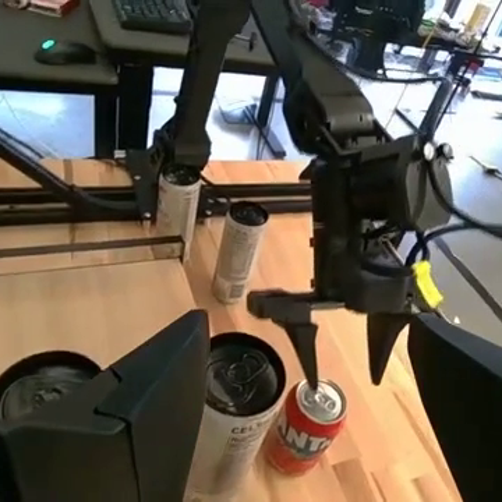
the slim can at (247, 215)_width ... 5.2 centimetres.
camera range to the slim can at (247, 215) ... 60.9 centimetres.
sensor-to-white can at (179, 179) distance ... 63.4 centimetres.
